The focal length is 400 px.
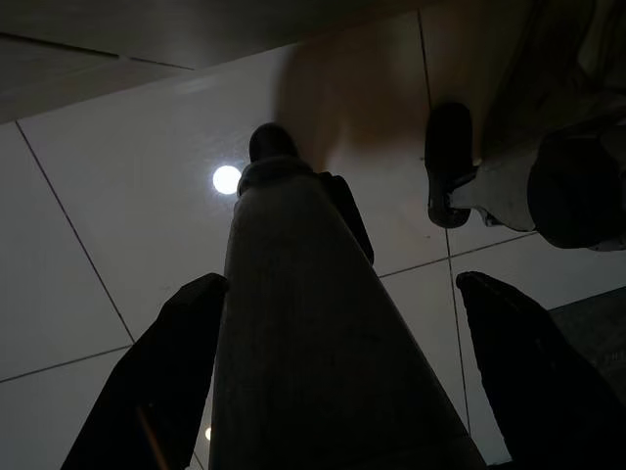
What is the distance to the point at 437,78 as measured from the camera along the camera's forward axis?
1.760ft

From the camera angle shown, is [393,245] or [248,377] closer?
[248,377]

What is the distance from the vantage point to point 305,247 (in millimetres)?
165

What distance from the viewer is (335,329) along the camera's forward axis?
123 mm

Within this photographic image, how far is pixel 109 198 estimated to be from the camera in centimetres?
57.7

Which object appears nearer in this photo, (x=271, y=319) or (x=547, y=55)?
(x=271, y=319)

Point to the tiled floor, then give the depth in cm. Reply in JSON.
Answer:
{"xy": [109, 214], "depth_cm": 58.7}

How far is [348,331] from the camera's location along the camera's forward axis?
0.122 meters

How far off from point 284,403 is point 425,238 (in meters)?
0.563

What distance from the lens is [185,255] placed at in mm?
622

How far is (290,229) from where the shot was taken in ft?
0.563

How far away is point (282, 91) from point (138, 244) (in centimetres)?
31.7

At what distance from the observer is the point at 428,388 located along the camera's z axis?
0.340ft

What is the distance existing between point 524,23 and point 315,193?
1.579 feet

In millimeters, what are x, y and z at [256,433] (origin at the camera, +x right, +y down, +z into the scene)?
(-16, 52, 101)

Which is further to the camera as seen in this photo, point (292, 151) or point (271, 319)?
point (292, 151)

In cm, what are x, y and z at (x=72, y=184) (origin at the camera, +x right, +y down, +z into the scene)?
(-34.9, -6.8, 56.4)

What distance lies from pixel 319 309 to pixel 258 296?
2.1 cm
